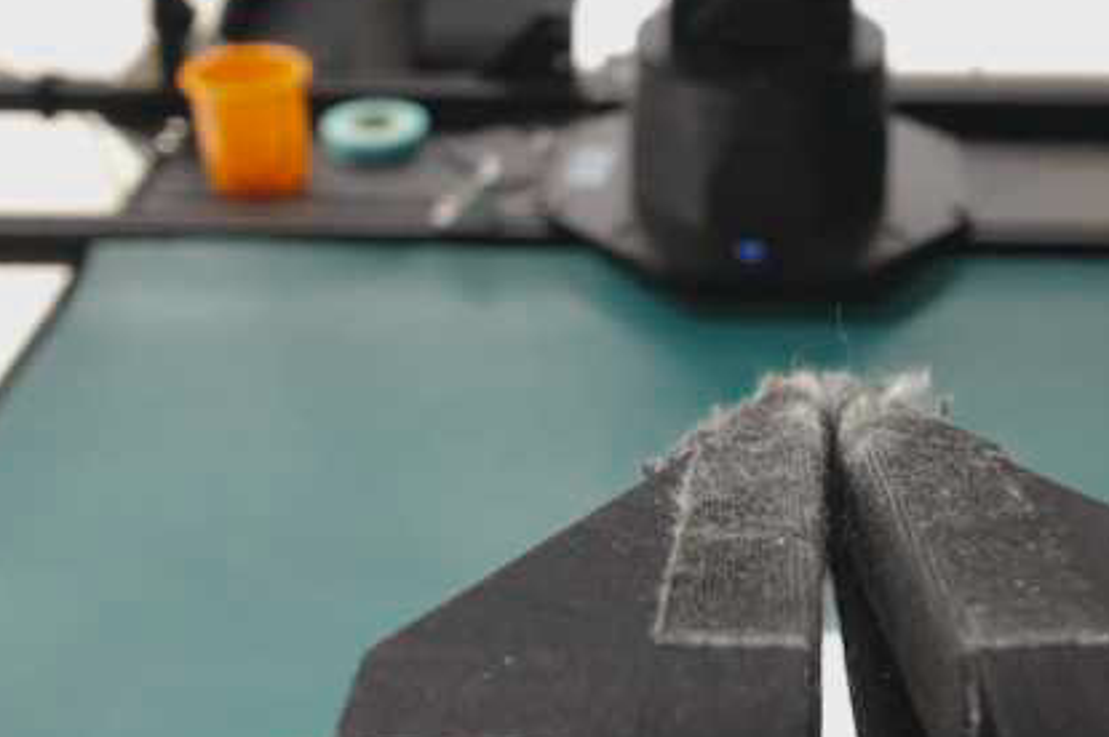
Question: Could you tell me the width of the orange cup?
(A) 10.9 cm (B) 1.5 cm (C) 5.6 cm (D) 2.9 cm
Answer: (C)

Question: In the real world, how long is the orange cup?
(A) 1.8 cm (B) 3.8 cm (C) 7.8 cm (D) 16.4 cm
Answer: (C)

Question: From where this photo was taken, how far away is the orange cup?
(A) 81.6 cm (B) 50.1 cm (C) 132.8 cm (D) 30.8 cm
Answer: (A)

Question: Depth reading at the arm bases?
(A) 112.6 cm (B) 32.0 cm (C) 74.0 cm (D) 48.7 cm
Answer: (C)

